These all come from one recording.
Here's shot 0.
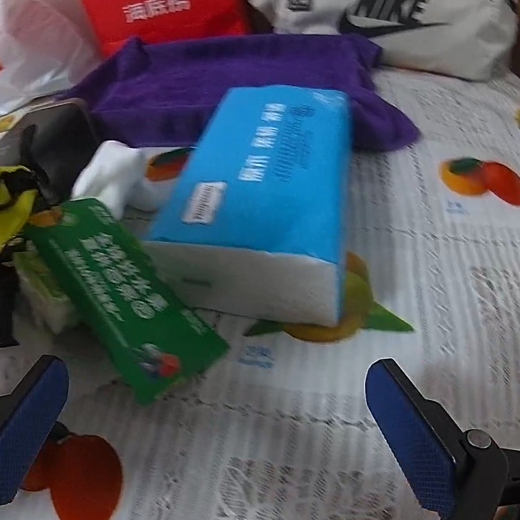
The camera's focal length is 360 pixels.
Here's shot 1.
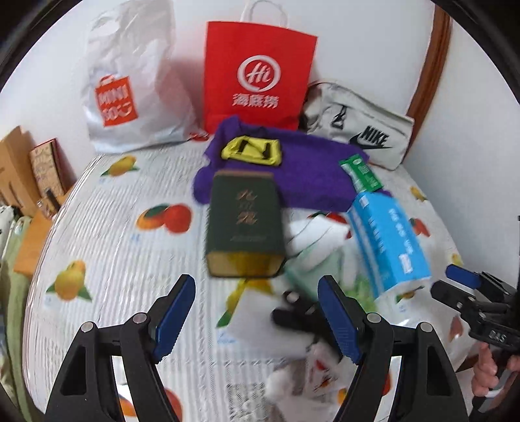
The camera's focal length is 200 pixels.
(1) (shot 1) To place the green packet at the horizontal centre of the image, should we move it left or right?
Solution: left
